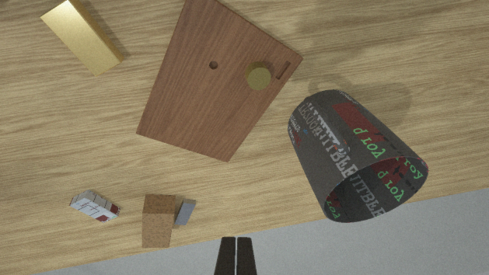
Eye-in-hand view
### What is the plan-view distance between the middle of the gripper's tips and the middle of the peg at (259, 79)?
4.6 cm.

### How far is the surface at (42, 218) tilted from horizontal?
0°.

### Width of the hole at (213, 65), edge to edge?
0.8 cm.

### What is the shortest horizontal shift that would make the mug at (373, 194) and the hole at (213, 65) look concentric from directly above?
15.8 cm.

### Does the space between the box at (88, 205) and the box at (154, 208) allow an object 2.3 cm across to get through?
Yes.

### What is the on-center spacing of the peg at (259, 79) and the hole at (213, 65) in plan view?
4.3 cm.

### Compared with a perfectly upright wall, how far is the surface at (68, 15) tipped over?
90°.

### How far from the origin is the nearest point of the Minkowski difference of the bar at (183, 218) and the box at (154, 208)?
0.4 cm.

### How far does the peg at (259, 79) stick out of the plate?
1.4 cm.

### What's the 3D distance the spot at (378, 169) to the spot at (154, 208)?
29.2 cm.

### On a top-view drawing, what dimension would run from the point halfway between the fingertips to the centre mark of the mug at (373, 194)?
14.8 cm.

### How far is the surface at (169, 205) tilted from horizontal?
90°.

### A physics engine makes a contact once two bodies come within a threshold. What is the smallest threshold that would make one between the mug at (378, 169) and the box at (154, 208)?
18.9 cm.

